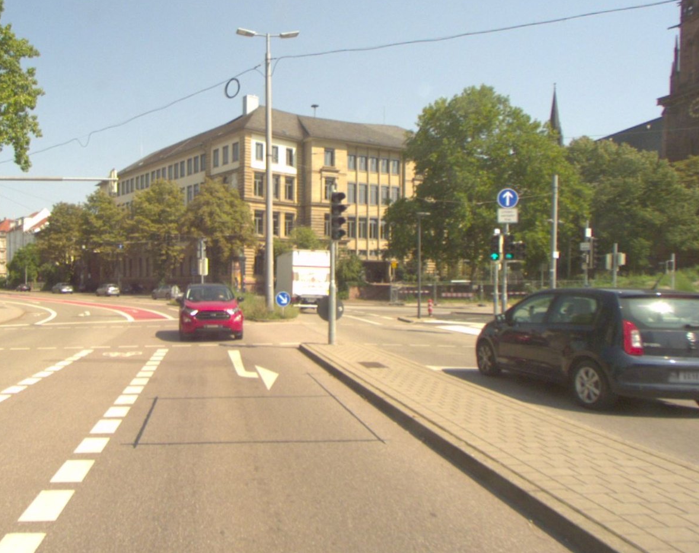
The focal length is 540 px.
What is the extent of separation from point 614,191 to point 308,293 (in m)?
40.0

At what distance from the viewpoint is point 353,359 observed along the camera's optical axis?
37.8 feet

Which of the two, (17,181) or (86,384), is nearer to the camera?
(86,384)

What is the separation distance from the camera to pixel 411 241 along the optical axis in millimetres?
59091

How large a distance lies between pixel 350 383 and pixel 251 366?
2955 mm

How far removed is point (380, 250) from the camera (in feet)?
204

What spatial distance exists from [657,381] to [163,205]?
6237 cm

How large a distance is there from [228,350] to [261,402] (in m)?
6.24

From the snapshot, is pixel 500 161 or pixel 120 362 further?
pixel 500 161

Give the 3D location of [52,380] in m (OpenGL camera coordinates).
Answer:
(-5.27, -1.85, -8.53)

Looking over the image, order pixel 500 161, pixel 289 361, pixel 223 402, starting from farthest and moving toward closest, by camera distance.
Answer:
1. pixel 500 161
2. pixel 289 361
3. pixel 223 402

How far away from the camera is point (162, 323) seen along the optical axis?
848 inches

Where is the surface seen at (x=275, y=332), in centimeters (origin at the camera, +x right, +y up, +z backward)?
(-274, -194, -1873)

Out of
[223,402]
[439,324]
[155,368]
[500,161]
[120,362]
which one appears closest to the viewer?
[223,402]

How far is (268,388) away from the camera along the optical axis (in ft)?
28.8

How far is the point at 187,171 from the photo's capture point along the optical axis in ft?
232

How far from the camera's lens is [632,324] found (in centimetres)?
739

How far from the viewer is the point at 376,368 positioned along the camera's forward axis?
1030 centimetres

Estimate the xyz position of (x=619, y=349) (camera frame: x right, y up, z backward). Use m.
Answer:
(2.78, -0.83, -6.99)

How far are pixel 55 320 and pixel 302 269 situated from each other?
1253 centimetres

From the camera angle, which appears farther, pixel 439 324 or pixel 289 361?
pixel 439 324

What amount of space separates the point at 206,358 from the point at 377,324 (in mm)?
12791

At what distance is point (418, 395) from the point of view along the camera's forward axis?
7.96 m
